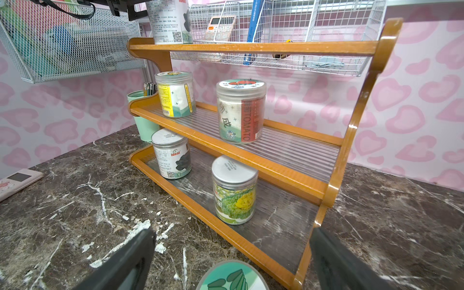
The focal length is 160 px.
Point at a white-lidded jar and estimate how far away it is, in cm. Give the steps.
Position in the image: (170, 143)
Edges: (156, 157), (188, 148)
Apparent size = sqrt((188 - 156)^2 + (157 - 148)^2) = 33 px
Real size: about 7.9 cm
Distance from the camera = focal length * real size / apparent size = 160 * 7.9 / 33 = 38.3 cm
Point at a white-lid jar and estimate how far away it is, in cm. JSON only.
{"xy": [240, 94], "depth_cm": 24.2}
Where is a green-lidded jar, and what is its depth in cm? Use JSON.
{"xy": [231, 274], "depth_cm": 18.4}
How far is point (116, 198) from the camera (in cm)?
39.2
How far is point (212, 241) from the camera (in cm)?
30.3
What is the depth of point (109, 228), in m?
0.33
